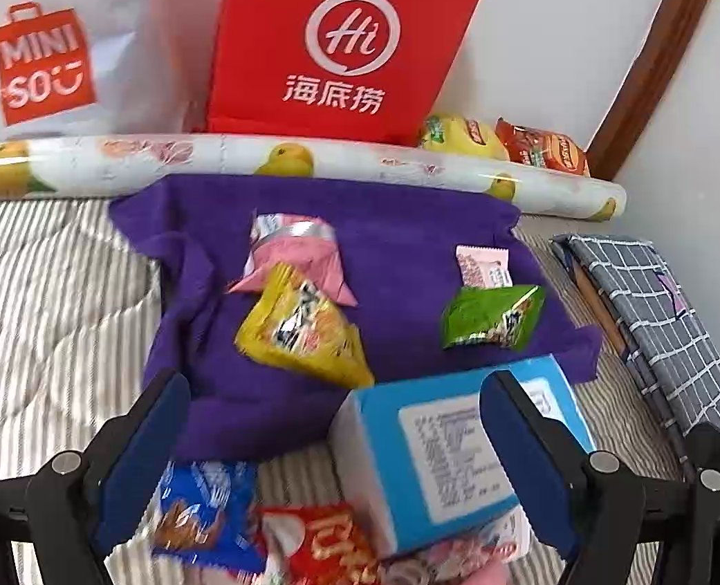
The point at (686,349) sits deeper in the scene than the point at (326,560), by 25.4 centimetres.
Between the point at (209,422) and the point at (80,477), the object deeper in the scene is the point at (209,422).
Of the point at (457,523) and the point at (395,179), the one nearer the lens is the point at (457,523).
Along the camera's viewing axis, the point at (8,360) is 20.4 centimetres out.
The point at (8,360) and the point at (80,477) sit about 22.4 centimetres from each other.
